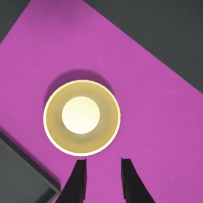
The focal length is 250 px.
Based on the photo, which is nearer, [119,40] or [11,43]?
[11,43]

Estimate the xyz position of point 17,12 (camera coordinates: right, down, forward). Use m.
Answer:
(-0.123, -0.131, 0.370)

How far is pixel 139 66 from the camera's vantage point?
1.342 ft

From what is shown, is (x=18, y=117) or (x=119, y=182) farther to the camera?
(x=119, y=182)

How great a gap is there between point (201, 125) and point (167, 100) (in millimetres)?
78

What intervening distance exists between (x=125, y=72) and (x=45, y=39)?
0.135 m

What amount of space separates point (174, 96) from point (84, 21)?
194 millimetres

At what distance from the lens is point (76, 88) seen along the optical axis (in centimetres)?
38.0

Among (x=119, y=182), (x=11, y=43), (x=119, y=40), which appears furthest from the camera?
(x=119, y=182)

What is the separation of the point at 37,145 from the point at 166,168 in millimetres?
224

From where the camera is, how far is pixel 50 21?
37.8cm

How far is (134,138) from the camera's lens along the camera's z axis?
42.1 centimetres

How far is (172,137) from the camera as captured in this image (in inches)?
17.04

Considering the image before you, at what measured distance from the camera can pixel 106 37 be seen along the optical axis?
395mm

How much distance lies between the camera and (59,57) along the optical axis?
15.21 inches

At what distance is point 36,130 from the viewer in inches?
15.45

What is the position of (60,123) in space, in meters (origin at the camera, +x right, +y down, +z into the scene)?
(-0.063, 0.035, 0.390)

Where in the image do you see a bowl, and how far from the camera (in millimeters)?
(81,117), 398 millimeters
